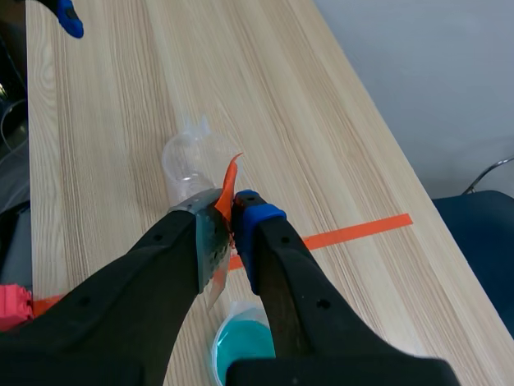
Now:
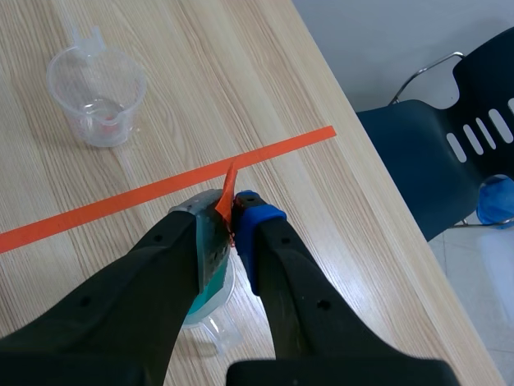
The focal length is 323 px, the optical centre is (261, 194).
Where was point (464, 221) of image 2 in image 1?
out of view
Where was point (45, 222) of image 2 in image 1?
hidden
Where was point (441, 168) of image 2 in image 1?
out of view
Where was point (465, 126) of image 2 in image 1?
out of view
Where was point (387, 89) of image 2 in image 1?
[462, 179]
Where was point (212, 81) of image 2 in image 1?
[293, 164]
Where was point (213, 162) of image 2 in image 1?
hidden
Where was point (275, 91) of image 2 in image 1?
[352, 177]
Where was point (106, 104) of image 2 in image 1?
[200, 179]
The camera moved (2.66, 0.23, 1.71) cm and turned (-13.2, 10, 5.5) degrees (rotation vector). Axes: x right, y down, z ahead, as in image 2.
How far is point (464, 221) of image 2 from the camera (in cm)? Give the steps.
Match in image 1: out of view, so can't triangulate
Depth ≈ 135.3 cm
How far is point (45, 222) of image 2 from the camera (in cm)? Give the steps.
Match in image 1: hidden, so can't triangulate
Depth ≈ 35.3 cm
